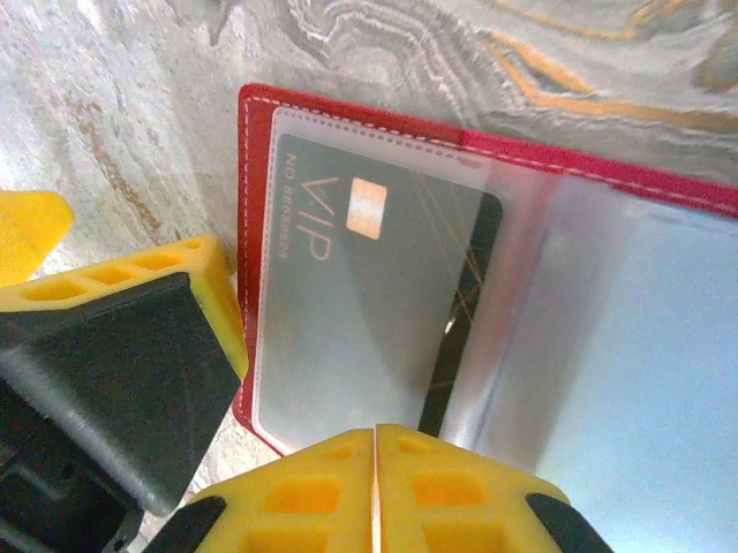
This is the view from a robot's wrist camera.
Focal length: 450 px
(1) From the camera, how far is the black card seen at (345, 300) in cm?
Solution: ~11.0 cm
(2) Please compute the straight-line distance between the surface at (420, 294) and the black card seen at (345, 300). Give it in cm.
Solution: ~2.1 cm
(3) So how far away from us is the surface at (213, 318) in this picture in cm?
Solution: ~10.8 cm
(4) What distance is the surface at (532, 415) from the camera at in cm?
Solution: ~8.9 cm
